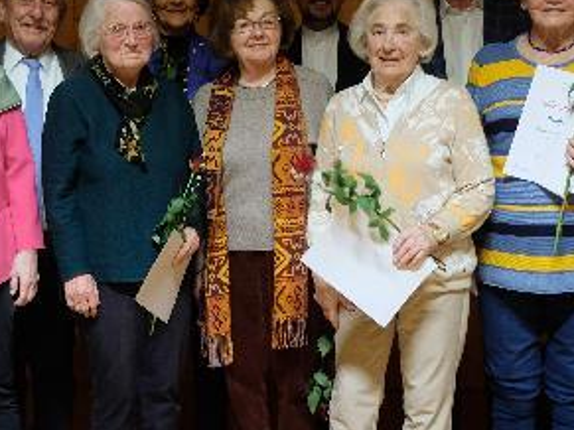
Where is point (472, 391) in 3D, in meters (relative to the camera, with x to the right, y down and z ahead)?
(0.77, 0.74, 4.53)

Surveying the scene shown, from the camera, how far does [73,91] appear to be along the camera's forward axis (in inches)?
106

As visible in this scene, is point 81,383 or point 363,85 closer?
point 363,85

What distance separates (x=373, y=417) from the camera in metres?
2.83

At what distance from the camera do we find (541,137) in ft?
8.79

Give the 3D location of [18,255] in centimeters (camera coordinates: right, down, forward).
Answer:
(-69, 10, 267)

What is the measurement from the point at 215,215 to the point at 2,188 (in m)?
0.57

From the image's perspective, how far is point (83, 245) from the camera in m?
2.70

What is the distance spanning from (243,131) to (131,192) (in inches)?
13.8

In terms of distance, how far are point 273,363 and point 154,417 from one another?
0.36m

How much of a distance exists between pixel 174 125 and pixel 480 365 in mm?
2167

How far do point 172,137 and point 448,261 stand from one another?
0.77 metres

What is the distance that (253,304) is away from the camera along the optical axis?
9.40ft

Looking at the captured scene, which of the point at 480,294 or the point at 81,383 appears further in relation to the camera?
the point at 81,383

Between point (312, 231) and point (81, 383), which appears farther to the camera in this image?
point (81, 383)

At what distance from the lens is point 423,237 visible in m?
2.57

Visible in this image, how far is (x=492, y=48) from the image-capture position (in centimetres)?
284

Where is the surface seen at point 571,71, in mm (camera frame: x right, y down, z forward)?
(692, -350, 2688)

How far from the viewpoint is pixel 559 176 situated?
8.75 feet

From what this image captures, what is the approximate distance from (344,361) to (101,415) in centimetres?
66

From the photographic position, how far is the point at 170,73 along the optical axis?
2.84 meters
